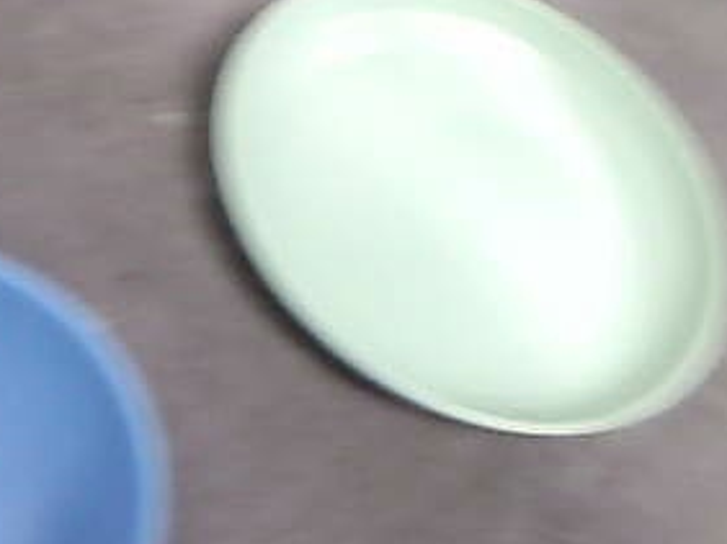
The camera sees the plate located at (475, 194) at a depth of 458 millimetres.
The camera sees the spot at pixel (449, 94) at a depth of 482 millimetres.
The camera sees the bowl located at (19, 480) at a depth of 331 millimetres.
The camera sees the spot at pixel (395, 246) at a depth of 430 millimetres.
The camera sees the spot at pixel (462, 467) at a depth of 398 millimetres.
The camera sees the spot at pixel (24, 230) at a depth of 388 millimetres.
